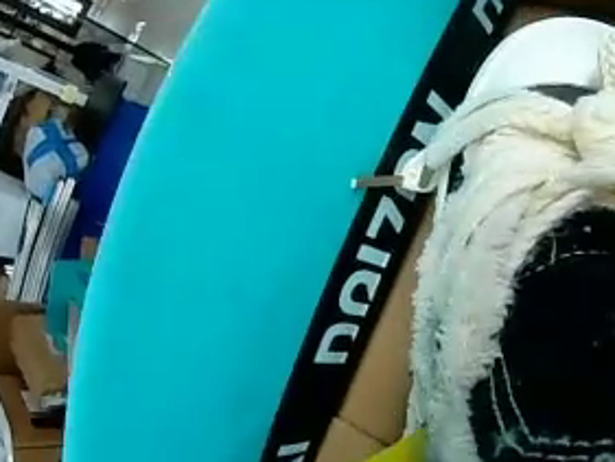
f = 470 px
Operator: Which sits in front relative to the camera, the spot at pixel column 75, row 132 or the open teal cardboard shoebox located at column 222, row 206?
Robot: open teal cardboard shoebox located at column 222, row 206
